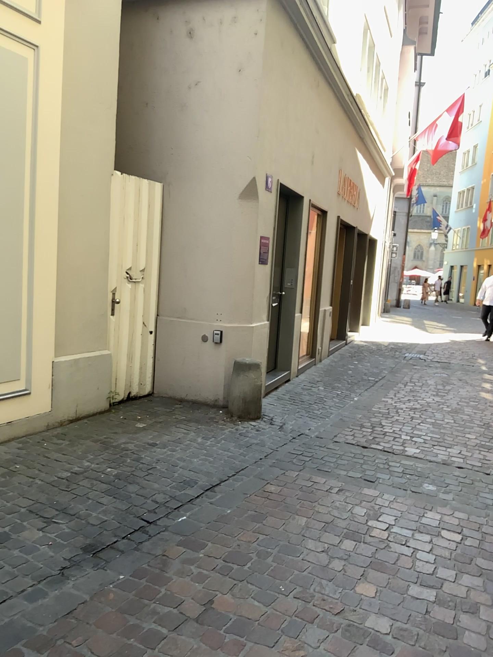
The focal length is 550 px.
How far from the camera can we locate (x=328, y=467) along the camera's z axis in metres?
4.05

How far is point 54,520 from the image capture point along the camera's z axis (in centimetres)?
293

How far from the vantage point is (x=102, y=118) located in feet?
15.3

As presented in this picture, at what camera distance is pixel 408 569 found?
2.67 meters

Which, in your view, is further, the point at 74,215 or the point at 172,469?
the point at 74,215

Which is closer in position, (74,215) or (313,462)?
(313,462)

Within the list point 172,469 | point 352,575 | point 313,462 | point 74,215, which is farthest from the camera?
point 74,215

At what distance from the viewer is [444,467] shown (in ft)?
13.7

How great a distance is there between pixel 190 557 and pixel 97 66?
3.87 m

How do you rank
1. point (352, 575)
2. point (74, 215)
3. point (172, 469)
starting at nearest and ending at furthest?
point (352, 575) < point (172, 469) < point (74, 215)

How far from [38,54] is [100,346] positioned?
2.35m

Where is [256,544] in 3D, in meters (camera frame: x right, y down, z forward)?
(0.05, 1.11, 2.82)

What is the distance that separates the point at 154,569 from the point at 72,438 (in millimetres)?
1895

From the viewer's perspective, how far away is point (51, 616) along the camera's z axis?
7.11 feet

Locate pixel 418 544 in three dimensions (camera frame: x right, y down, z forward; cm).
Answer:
(91, 116, 294)

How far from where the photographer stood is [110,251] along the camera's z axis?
16.3 ft

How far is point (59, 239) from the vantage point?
434 centimetres

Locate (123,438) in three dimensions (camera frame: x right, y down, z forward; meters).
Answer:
(-0.97, 0.88, 4.28)

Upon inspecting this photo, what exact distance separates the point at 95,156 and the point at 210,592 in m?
3.60

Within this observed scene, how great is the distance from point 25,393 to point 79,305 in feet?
2.87

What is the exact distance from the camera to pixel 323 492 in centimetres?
356

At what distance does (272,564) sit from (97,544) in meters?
0.87
